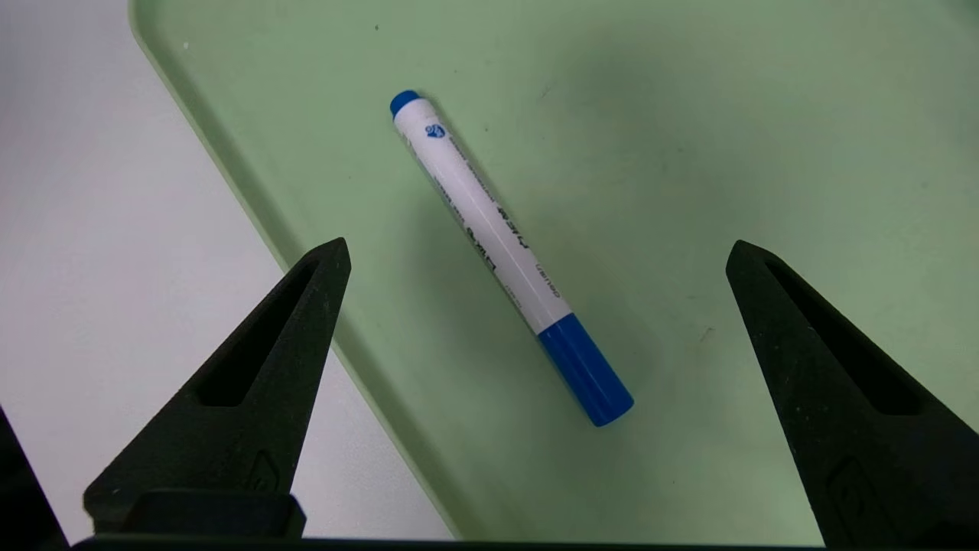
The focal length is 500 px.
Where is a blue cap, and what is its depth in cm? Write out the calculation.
Pixel: (586, 370)
Edge pixels: (554, 323), (617, 417)
Span in the image = sqrt((617 - 554)**2 + (417 - 323)**2) = 113 px
Real span ~ 3.8 cm
Depth = focal length * real span / span in the image = 500 * 3.8 / 113 = 16.8 cm
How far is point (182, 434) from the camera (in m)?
0.067
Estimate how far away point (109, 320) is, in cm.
21.4
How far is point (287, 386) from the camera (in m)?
0.084
